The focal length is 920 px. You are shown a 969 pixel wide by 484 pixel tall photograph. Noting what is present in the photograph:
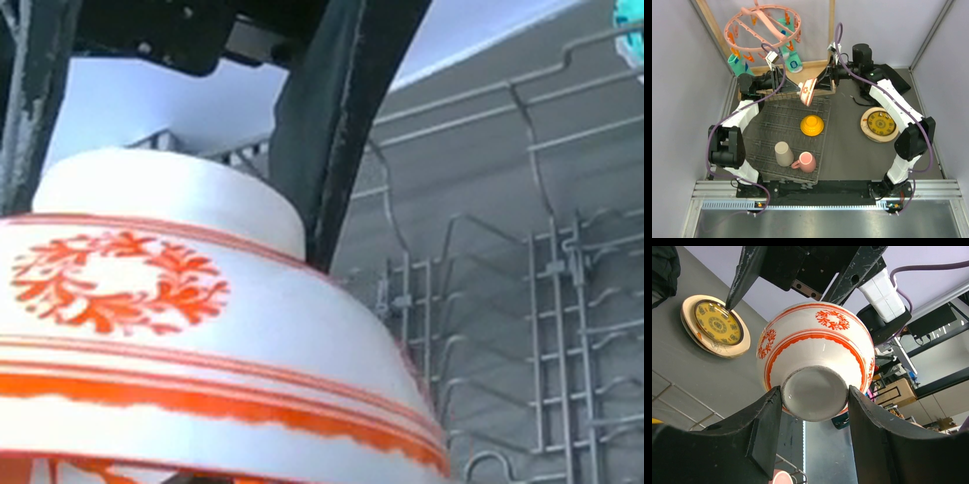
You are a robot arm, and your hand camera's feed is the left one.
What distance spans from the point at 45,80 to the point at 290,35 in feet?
0.27

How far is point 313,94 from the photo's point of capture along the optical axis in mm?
207

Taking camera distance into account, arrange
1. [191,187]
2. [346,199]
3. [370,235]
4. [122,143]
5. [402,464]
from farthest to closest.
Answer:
[122,143] > [370,235] > [346,199] > [191,187] > [402,464]

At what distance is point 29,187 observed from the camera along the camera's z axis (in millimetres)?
171

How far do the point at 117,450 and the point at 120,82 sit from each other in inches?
29.29

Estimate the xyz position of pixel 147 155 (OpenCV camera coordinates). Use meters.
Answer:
(-0.028, -0.014, 0.162)

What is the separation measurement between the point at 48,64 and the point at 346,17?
0.06 metres

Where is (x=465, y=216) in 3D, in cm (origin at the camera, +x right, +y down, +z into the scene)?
(9.6, -1.7, 61.1)

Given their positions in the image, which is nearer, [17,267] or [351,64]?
[17,267]

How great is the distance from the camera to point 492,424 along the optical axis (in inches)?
20.33

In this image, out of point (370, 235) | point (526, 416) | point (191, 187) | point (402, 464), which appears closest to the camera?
point (402, 464)

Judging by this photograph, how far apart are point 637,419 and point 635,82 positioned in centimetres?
24.8

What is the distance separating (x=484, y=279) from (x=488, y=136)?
0.398 ft

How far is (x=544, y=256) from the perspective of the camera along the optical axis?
1.847ft

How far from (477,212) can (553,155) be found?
64 mm

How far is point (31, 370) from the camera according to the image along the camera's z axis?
11.0 cm

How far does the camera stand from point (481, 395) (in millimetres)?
531

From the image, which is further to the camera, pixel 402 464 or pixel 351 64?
pixel 351 64

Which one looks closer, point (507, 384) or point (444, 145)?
point (507, 384)

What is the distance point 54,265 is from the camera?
0.12 meters

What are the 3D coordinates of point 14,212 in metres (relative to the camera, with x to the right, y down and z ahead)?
(-0.052, -0.005, 0.170)

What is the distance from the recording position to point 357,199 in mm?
677

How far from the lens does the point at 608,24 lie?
653 millimetres
